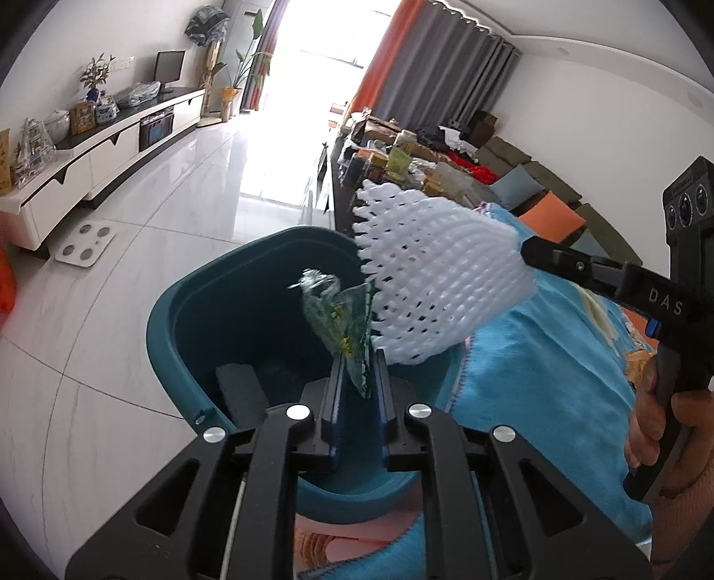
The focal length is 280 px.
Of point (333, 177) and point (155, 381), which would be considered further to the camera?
point (333, 177)

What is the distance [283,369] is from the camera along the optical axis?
0.306 metres

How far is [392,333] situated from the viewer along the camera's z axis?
0.459 ft

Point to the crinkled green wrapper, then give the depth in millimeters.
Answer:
(341, 319), 133 millimeters

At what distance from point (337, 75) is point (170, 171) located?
2.573 metres

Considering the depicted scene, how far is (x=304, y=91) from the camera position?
2833 mm

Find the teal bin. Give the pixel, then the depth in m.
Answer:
(178, 321), 0.147 m

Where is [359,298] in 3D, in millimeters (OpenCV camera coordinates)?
(-1, 5, 137)

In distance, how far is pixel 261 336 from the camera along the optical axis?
26.0cm

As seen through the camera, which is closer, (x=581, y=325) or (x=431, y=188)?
(x=581, y=325)

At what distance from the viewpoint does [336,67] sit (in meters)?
2.638

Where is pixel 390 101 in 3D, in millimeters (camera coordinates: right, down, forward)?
(369, -2309, 2823)

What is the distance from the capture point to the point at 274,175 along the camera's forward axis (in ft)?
5.735

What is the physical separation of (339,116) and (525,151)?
2.418 meters

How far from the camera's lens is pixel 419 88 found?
2701 mm

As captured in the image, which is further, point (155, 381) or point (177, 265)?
point (177, 265)

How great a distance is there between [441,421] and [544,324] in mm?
166

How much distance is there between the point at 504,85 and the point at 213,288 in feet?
13.699

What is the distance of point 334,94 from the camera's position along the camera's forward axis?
293.3cm
